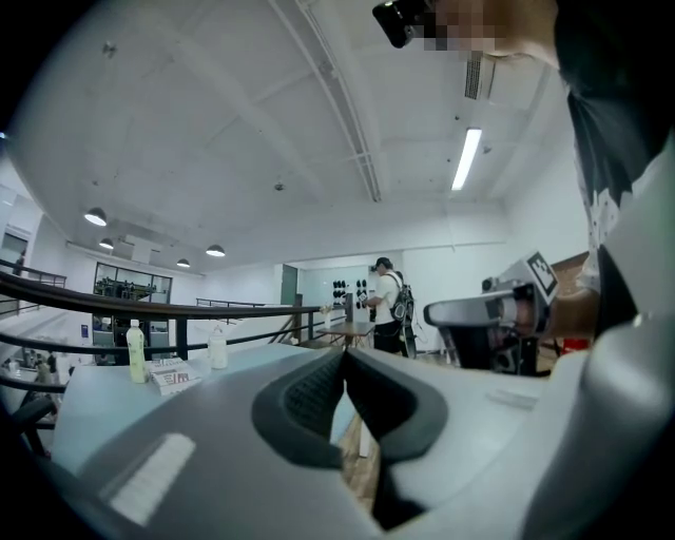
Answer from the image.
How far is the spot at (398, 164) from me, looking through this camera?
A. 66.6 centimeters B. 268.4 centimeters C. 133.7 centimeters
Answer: B
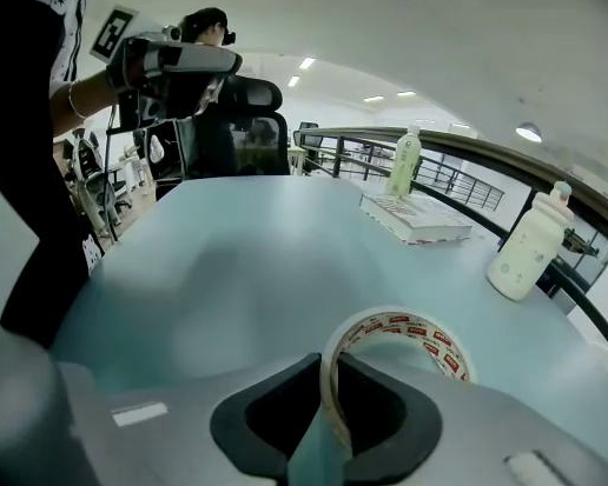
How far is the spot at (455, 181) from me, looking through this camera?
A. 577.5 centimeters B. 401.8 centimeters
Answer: B
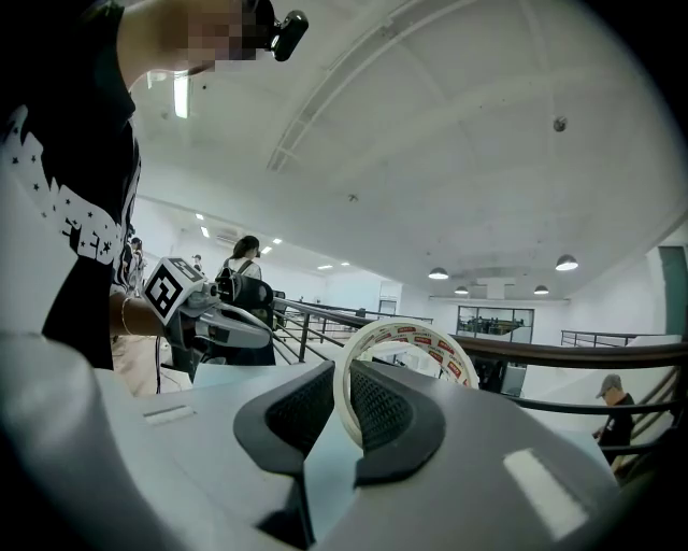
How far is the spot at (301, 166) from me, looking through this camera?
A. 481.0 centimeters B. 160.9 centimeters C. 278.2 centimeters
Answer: C
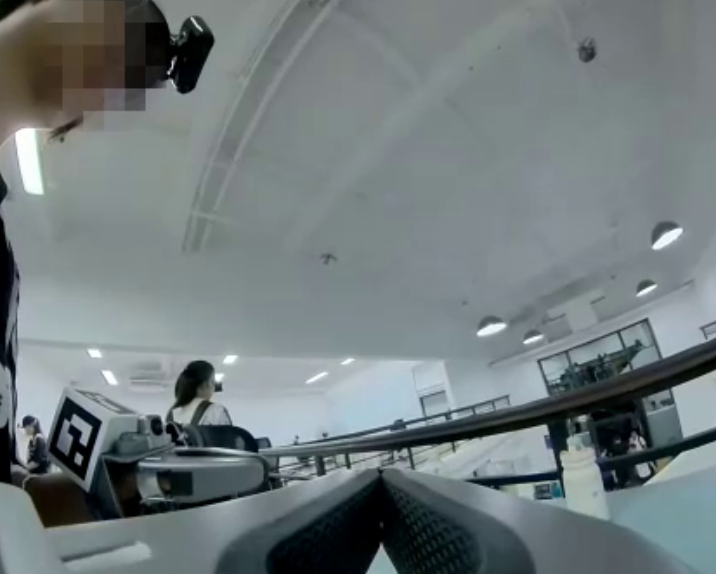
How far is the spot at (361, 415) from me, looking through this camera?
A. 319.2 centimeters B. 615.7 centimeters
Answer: B
